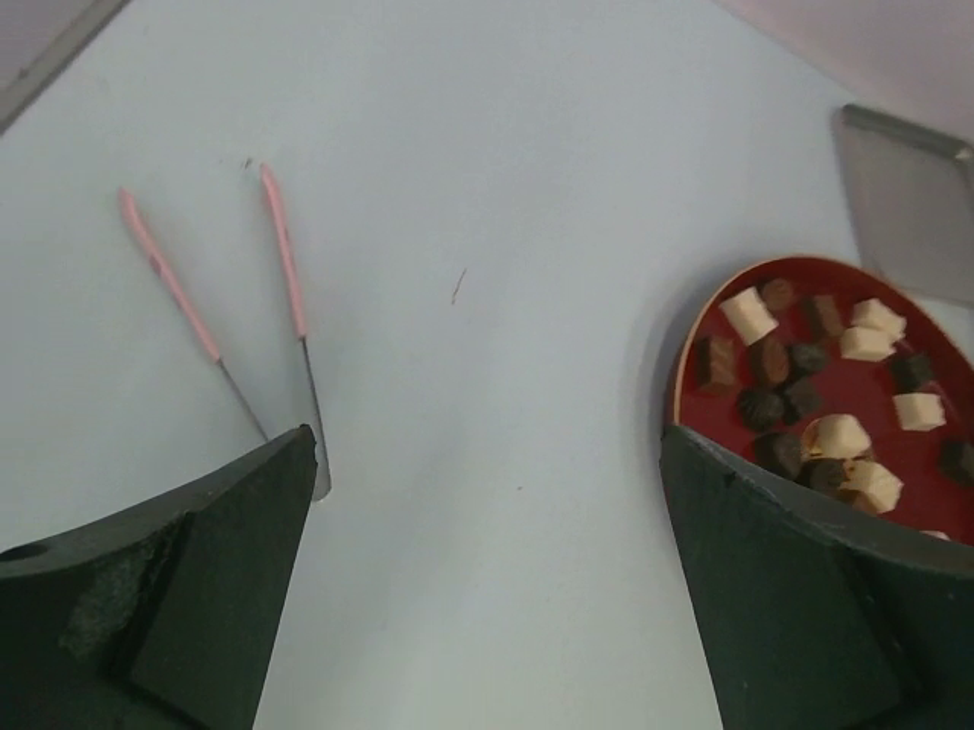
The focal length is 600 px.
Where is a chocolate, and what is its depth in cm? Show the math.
Position in the image: (758, 403)
Edges: (741, 417), (780, 397)
Size in the image = sqrt((780 - 741)^2 + (417 - 397)^2) = 44 px
Physical size ≈ 2.8 cm
Distance from the camera = focal length * physical size / size in the image = 600 * 2.8 / 44 = 38.2 cm
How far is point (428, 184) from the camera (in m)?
0.373
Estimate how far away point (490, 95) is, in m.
0.413
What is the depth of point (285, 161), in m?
0.345
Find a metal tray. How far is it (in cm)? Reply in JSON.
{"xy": [907, 174], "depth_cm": 55.3}
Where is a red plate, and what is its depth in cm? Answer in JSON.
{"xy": [935, 502], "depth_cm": 42.8}
